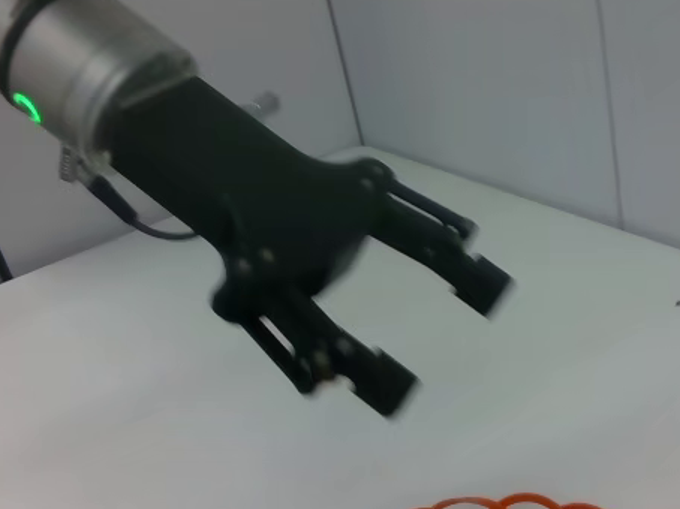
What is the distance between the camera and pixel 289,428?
55.5 centimetres

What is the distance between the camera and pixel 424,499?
46.5 centimetres

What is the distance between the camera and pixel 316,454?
52.4 centimetres

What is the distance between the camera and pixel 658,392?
49.2 centimetres

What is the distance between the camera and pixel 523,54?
71.1 centimetres

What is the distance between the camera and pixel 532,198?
77.8 centimetres

